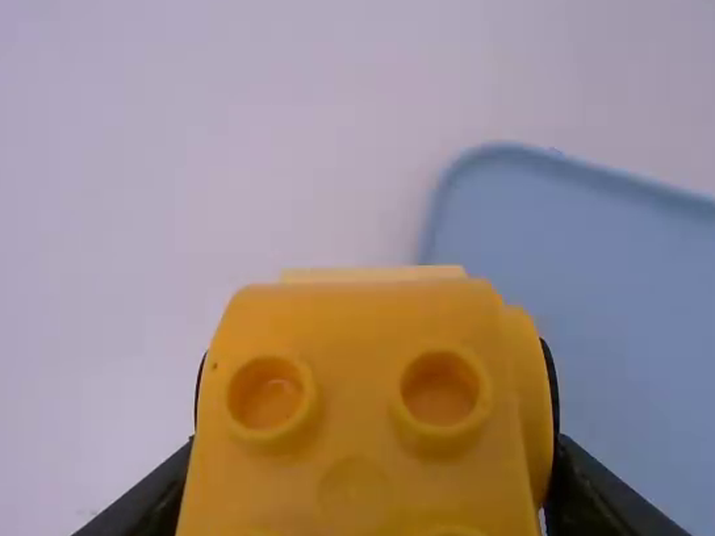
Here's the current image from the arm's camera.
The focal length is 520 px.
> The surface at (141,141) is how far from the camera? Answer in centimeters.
About 22.9 centimeters.
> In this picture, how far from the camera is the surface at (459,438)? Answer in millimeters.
About 62 millimeters.
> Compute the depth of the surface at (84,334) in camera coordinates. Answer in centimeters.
About 19.9 centimeters.
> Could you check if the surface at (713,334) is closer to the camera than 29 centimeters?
Yes.
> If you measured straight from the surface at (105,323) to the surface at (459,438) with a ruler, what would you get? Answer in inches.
About 7.0 inches.
